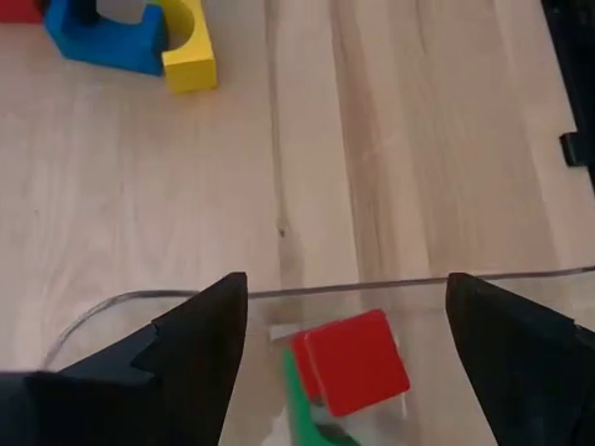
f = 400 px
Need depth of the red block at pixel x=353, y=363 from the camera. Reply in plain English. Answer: That's 16.3 cm.
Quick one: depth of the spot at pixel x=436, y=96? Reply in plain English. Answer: 29.1 cm or so.
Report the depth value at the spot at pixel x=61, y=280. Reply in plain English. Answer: About 22.1 cm from the camera.
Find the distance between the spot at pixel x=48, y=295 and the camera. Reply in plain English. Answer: Its depth is about 21.8 cm.
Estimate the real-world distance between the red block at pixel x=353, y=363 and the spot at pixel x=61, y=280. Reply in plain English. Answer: Estimated: 16.4 cm.
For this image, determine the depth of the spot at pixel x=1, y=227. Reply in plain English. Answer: About 22.4 cm.
